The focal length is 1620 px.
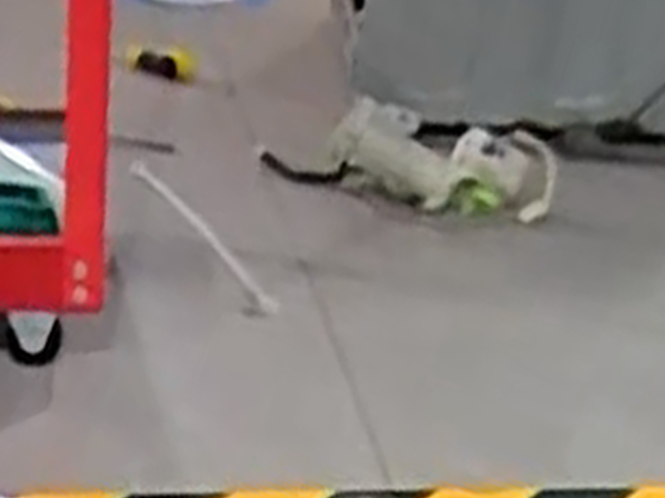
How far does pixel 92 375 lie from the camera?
1.23 meters

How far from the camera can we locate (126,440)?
1163 mm

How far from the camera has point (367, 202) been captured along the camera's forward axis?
59.65 inches

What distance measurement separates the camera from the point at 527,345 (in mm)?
1270

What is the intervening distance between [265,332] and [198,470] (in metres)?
0.20

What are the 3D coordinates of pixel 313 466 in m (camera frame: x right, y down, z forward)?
(-0.013, 0.148, 1.108)

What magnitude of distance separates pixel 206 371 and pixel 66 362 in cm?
11.0

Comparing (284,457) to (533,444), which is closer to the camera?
(284,457)

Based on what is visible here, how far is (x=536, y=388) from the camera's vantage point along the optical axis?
125.6 cm

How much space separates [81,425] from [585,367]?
15.14 inches

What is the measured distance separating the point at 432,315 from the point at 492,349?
0.07 meters

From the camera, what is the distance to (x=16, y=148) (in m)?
1.35

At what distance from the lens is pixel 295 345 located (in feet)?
4.31

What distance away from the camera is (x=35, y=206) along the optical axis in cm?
121.9

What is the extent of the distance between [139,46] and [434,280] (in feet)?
2.42

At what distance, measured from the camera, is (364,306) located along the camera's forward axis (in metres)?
1.34

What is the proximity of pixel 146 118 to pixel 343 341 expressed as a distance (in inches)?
24.20

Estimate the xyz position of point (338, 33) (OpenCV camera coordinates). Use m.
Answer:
(0.007, -0.264, 2.001)

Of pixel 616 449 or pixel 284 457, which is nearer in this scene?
pixel 284 457

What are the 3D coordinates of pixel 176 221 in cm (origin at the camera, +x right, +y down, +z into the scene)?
(-14.8, -2.6, 153.2)
